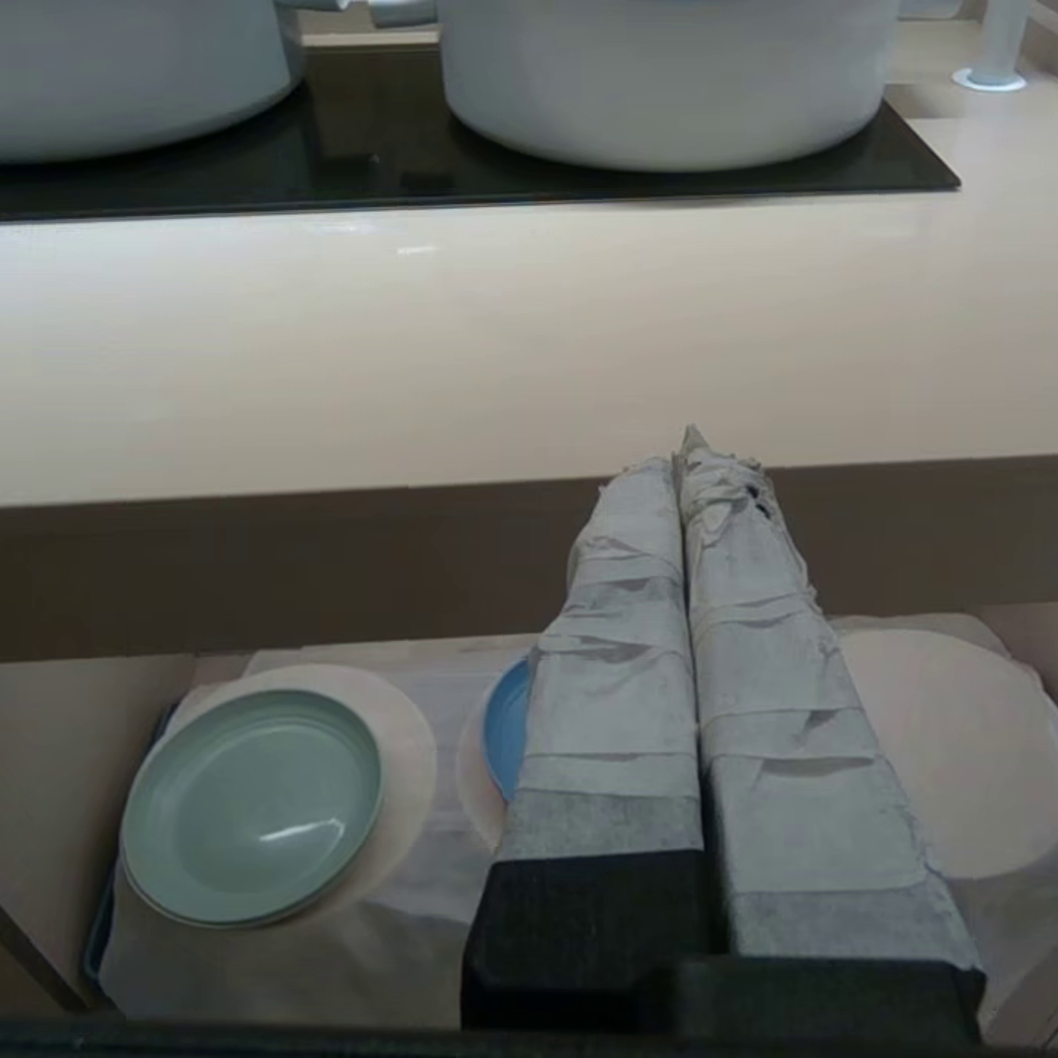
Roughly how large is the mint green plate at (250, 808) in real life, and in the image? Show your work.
Actual size ≈ 18.7 cm
Edge pixels: (127, 808), (378, 808)
Size in pixels = 378 − 127 = 251 px
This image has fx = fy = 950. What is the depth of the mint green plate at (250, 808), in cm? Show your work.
Depth = focal length × actual size / size in pixels = 950 × 18.7 / 251 = 70.8 cm
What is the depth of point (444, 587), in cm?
40.1
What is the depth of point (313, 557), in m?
0.384
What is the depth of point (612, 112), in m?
0.561
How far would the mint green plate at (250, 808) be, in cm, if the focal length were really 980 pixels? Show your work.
Depth = focal length × actual size / size in pixels = 980 × 18.7 / 251 = 73.0 cm
